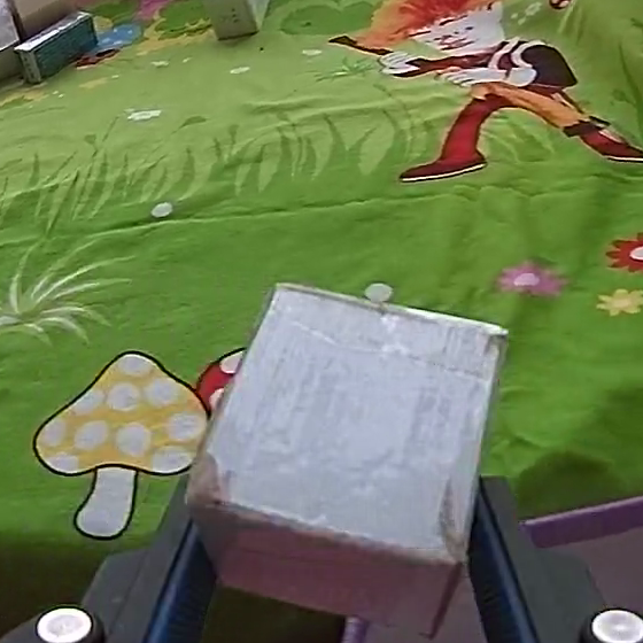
Input: Where in the image can you see a grey box?
Output: (x=353, y=456)
